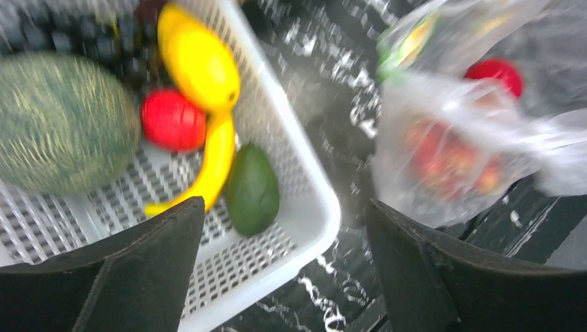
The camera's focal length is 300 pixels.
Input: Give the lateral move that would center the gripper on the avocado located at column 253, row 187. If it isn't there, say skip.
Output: Left by 3.3 cm.
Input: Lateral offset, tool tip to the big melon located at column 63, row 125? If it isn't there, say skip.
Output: Left by 16.3 cm.
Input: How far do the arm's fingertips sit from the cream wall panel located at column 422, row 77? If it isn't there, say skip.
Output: skip
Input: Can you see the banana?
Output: Yes.
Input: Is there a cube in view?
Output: No.
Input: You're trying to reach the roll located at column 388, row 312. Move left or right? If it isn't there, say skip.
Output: skip
